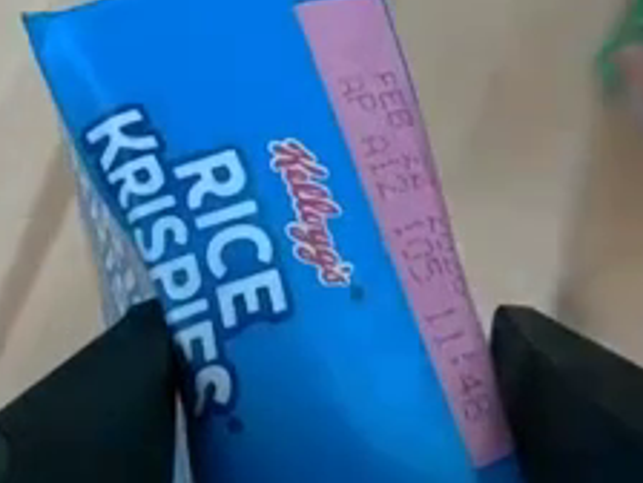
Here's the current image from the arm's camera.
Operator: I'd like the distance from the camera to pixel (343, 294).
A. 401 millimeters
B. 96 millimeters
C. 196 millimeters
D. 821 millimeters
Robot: B
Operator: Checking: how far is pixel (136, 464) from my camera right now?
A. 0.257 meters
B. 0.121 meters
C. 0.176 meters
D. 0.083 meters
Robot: D
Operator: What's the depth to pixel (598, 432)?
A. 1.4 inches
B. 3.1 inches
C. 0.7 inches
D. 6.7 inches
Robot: B
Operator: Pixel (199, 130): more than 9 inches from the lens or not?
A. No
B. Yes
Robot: A
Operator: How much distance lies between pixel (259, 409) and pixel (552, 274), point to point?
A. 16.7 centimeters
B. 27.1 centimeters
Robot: B
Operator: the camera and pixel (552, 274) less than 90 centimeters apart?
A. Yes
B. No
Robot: A
